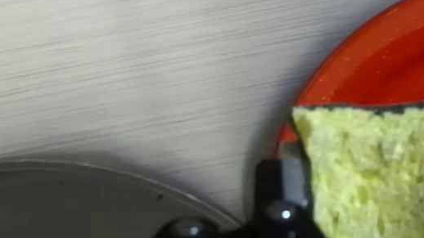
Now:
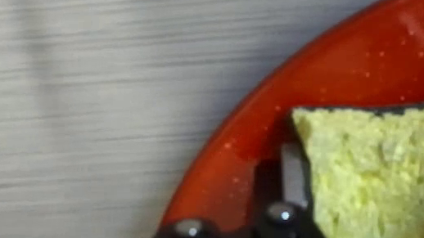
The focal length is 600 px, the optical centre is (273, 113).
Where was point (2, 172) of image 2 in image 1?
[189, 112]
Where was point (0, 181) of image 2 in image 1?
[187, 117]
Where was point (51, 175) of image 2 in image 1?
[215, 111]
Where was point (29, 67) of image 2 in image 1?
[203, 53]
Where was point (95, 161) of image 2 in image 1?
[239, 100]
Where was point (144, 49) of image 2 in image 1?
[264, 36]
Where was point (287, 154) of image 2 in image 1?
on the gripper
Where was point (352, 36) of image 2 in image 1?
[377, 20]
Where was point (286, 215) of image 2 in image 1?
on the gripper
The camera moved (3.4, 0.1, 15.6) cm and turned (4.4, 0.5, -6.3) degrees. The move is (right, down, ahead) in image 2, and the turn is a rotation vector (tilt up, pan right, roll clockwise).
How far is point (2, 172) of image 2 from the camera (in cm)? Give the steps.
Match in image 1: (189, 112)
Lens distortion: small
Without the rotation = (189, 112) rotated by (-4.4, -0.5, 6.3) degrees = (182, 149)
Shift in x = 182 - 2 = 180 px
Pixels from centre = 182 - 273 = -91 px
Depth = (focal length * move right - pixels from centre * move ahead) / shift = (600 * 3.4 - (-91) * 15.6) / 180 = (2040 - (-1419.6)) / 180 = 3459.6 / 180 = 19.2 cm
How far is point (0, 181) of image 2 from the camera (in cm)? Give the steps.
Match in image 1: (187, 117)
Lens distortion: small
Without the rotation = (187, 117) rotated by (-4.4, -0.5, 6.3) degrees = (179, 153)
Shift in x = 179 - 0 = 179 px
Pixels from centre = 179 - 273 = -94 px
Depth = (focal length * move right - pixels from centre * move ahead) / shift = (600 * 3.4 - (-94) * 15.6) / 179 = (2040 - (-1466.4)) / 179 = 3506.4 / 179 = 19.6 cm
